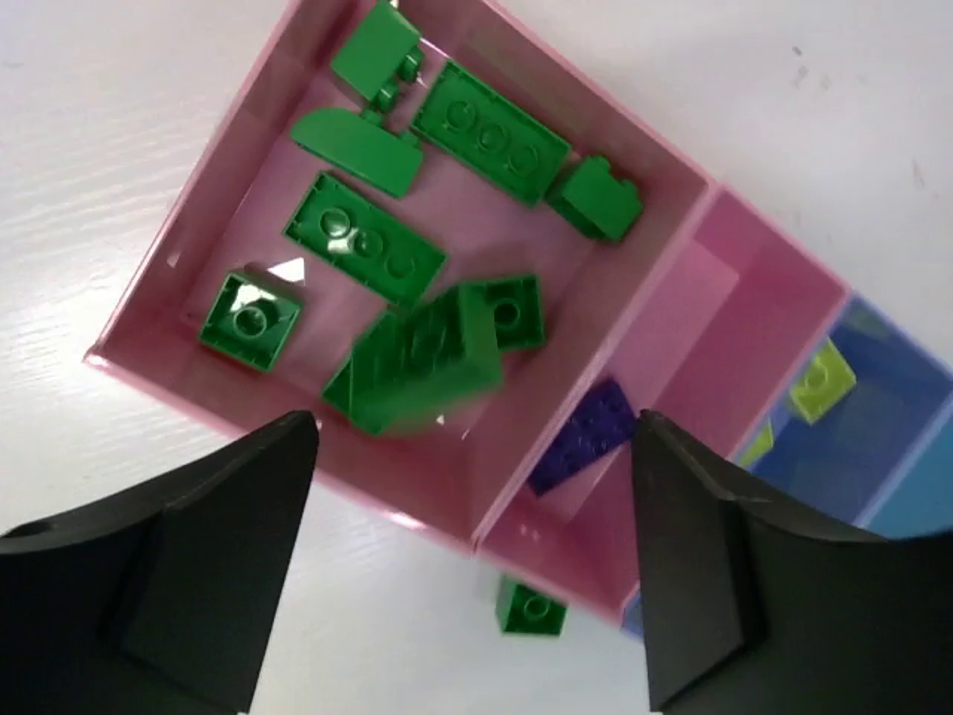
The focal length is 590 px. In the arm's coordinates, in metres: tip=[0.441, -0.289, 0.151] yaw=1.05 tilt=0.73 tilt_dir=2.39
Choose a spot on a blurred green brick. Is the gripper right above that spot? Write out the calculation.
Blurred green brick: at (417, 358)
Spot straight below the gripper: (422, 371)
Offset right in the image: about -0.001 m
Offset up in the image: about 0.003 m
Image right, in the arm's axes = (cos(yaw), sin(yaw)) = (cos(1.05), sin(1.05)) = (0.498, 0.867)
Image up, in the arm's axes = (-sin(yaw), cos(yaw)) = (-0.867, 0.498)
Move = offset right * image right + offset up * image up = -0.001 * (0.498, 0.867) + 0.003 * (-0.867, 0.498) = (-0.003, 0.001) m
New position = tip + move = (0.441, -0.289) + (-0.003, 0.001) = (0.438, -0.288) m
Distance to move = sqrt((-0.003)^2 + 0.001^2) = 0.003 m
Lined up (within 0.02 m)? 0.003 < 0.02, so yes
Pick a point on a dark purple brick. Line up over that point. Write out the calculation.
Dark purple brick: at (588, 432)
Spot straight below the gripper: (422, 371)
Offset right in the image: about 0.083 m
Offset up in the image: about -0.041 m
Image right, in the arm's axes = (cos(yaw), sin(yaw)) = (cos(1.05), sin(1.05)) = (0.498, 0.867)
Image up, in the arm's axes = (-sin(yaw), cos(yaw)) = (-0.867, 0.498)
Move = offset right * image right + offset up * image up = 0.083 * (0.498, 0.867) + (-0.041) * (-0.867, 0.498) = (0.077, 0.052) m
New position = tip + move = (0.441, -0.289) + (0.077, 0.052) = (0.518, -0.237) m
Distance to move = sqrt(0.077^2 + 0.052^2) = 0.093 m
Lined up to begin with (within 0.02 m)? 0.093 >= 0.02, so no
